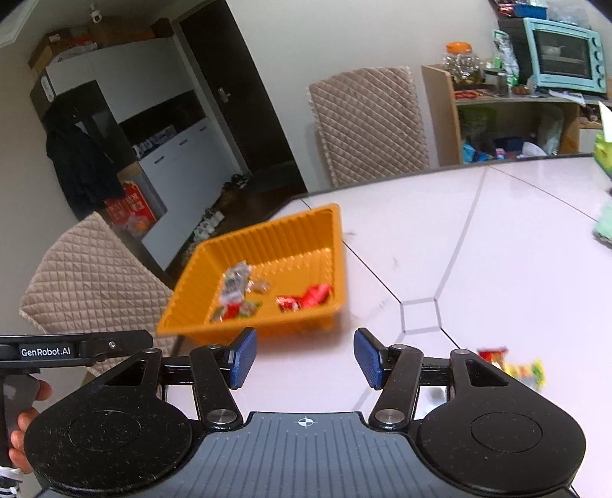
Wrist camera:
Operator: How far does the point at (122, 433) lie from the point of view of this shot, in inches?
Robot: 1.7 inches
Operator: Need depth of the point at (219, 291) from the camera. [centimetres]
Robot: 50.1 centimetres
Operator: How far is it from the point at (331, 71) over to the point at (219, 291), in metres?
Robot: 1.154 metres
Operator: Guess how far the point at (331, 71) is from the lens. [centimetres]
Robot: 110.4 centimetres
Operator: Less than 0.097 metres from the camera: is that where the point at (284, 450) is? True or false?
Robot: true
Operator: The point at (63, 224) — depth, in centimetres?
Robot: 150.2 centimetres
